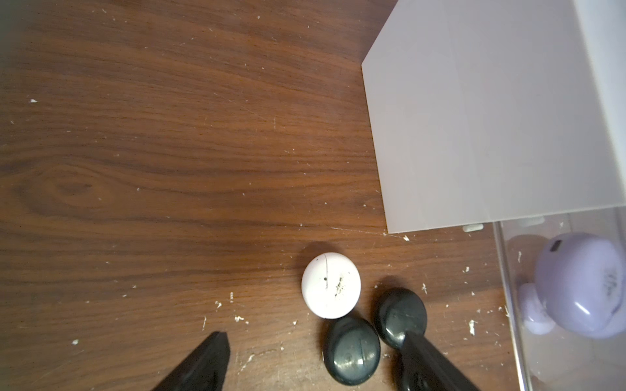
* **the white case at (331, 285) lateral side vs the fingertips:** Right
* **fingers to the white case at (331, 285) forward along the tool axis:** 0.066 m
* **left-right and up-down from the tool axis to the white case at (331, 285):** 0.015 m to the right, 0.040 m down
